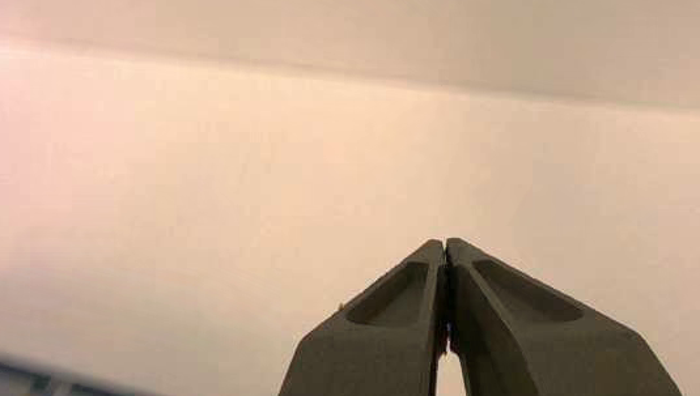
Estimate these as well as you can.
- pixel (513, 154) depth value (m): 0.566
- camera range to pixel (266, 4) (m): 0.596
- lens-to-pixel (217, 8) distance (m): 0.619
- pixel (568, 52) range from camera (m): 0.523
- depth at pixel (168, 242) (m): 0.546
- distance from camera to pixel (390, 136) (m): 0.599
